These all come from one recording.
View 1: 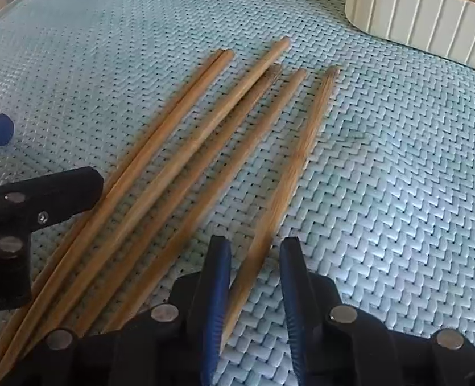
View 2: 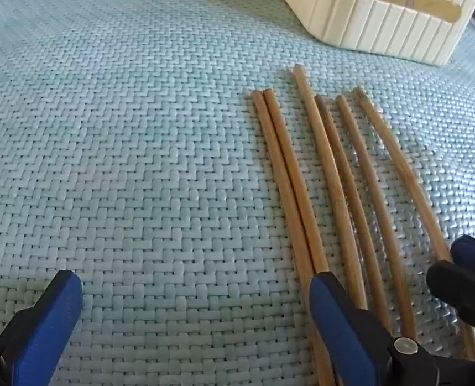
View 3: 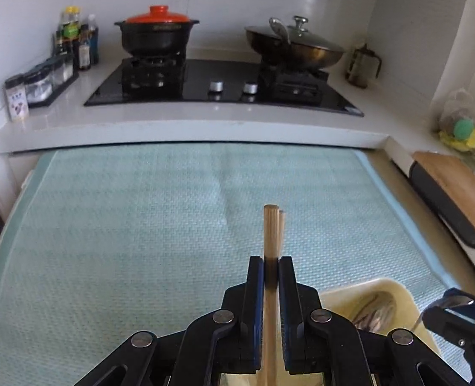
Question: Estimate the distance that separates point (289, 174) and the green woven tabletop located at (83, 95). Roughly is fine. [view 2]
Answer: 119 millimeters

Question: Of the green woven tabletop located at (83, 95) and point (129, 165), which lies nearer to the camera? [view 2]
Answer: point (129, 165)

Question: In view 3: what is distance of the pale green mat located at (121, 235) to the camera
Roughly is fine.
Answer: 359 millimeters

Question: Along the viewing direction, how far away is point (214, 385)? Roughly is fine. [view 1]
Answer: 106 millimeters

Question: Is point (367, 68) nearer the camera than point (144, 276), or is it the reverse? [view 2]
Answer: point (144, 276)

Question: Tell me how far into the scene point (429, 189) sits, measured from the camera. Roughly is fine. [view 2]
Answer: 170 millimeters

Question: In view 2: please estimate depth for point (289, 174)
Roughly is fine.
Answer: 162 millimeters

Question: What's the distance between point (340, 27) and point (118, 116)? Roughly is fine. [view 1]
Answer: 164 millimeters

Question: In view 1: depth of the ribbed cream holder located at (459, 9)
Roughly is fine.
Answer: 164 millimeters

